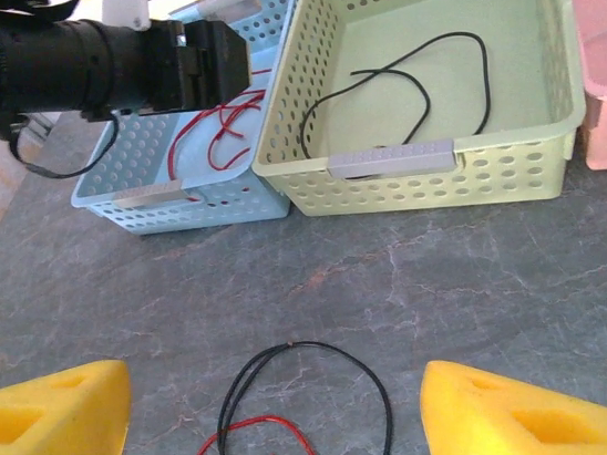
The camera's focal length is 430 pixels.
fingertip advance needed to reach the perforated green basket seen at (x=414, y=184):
21 cm
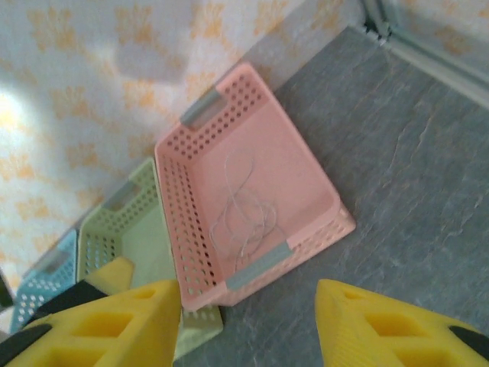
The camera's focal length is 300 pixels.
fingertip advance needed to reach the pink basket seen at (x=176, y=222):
28 cm
